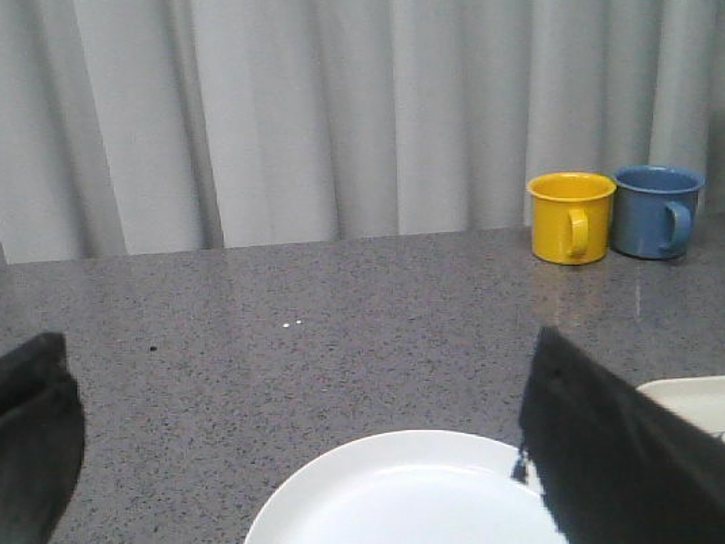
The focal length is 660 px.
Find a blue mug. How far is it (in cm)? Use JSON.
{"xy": [656, 196], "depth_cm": 59.1}
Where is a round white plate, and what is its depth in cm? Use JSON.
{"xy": [407, 508], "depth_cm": 37.8}
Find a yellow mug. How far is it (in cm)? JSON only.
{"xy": [572, 201], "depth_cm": 59.4}
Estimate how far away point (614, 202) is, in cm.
63.0
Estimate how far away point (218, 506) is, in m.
0.396
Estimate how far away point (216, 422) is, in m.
0.468
